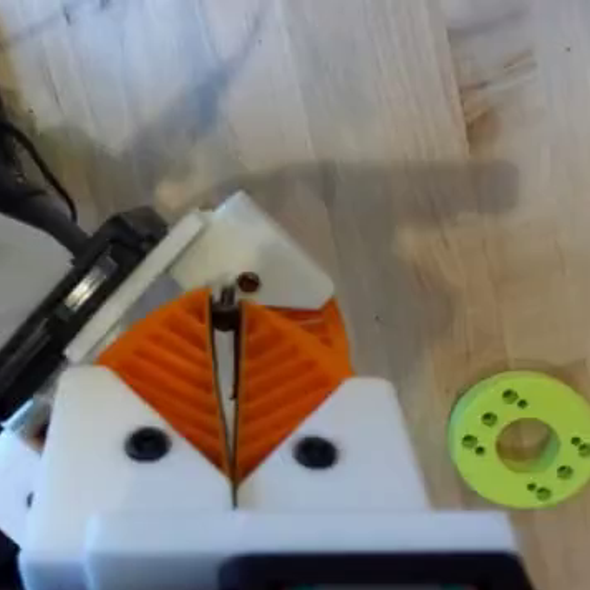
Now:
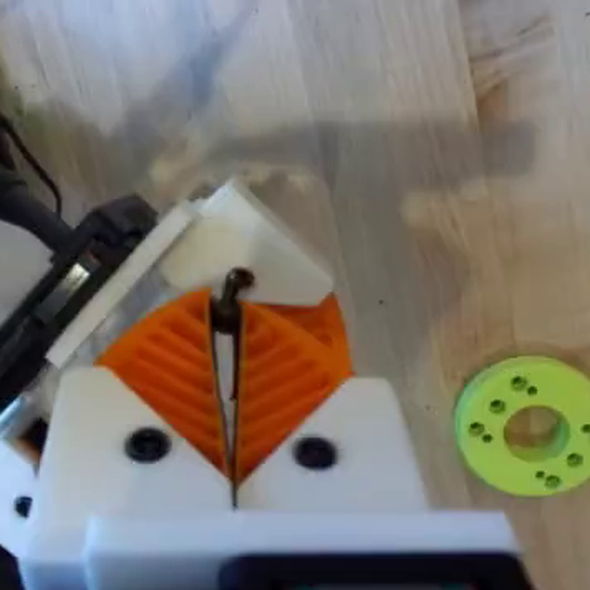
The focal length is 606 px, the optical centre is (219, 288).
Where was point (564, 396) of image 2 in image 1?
[553, 410]
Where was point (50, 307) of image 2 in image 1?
[69, 306]
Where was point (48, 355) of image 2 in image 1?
[66, 353]
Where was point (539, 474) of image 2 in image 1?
[530, 486]
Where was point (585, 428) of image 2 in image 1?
[574, 441]
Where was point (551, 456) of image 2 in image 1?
[541, 468]
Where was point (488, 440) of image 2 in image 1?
[480, 452]
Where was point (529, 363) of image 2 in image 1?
[519, 378]
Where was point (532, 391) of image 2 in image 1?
[523, 405]
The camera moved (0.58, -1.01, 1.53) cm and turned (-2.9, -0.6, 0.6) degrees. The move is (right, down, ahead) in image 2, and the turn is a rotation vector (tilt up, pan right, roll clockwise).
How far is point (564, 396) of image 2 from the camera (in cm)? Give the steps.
Match in image 1: (553, 410)
Lens distortion: small
Without the rotation = (553, 410) rotated by (2.9, 0.6, -0.6) degrees = (559, 375)
Disparity in y = 375 - 396 = -21 px
Pixels from centre = 375 - 288 = 87 px
Depth = (focal length × move down - pixels from centre × move ahead) / disparity = (606 × (-1.01) - 87 × 1.53) / (-21) = (-612.06 - 133.11) / (-21) = -745.17 / (-21) = 35.5 cm
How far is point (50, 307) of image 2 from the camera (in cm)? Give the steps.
Match in image 1: (69, 306)
Lens distortion: small
Without the rotation = (69, 306) rotated by (2.9, 0.6, -0.6) degrees = (76, 277)
Disparity in y = 277 - 307 = -30 px
Pixels from centre = 277 - 288 = -11 px
Depth = (focal length × move down - pixels from centre × move ahead) / disparity = (606 × (-1.01) - (-11) × 1.53) / (-30) = (-612.06 - (-16.83)) / (-30) = -595.23 / (-30) = 19.8 cm
